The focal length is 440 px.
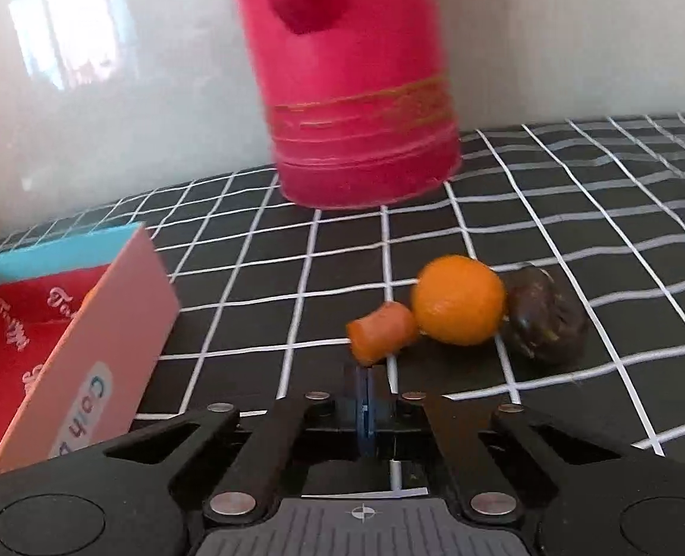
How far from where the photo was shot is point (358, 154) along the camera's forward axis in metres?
0.278

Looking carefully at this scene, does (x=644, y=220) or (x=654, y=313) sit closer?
(x=654, y=313)

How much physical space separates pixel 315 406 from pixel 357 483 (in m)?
0.058

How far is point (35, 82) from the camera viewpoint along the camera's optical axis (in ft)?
1.249

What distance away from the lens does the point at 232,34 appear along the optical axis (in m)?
0.362

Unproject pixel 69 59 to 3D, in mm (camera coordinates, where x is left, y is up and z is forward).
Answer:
(298, 232, 370)

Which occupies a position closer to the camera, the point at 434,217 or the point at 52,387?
the point at 52,387

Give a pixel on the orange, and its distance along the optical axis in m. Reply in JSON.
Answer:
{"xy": [458, 301], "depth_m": 0.160}

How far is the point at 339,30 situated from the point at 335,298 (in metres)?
0.156

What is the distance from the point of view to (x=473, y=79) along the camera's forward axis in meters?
0.376

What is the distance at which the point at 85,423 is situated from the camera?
0.144 metres

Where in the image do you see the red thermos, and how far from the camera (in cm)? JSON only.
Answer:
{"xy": [358, 37], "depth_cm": 23.7}

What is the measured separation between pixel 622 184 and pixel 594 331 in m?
0.153

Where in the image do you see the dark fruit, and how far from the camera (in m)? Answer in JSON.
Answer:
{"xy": [543, 322], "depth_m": 0.146}

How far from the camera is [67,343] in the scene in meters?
0.141

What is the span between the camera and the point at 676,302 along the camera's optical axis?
0.166m

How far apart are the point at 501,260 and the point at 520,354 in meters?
0.067

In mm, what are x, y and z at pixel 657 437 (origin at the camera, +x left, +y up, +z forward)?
(-110, -57, 120)

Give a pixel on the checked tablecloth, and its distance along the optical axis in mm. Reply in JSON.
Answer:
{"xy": [632, 227], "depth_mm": 219}

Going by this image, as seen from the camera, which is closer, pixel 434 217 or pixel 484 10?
pixel 434 217

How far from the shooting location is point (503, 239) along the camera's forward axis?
23.6cm
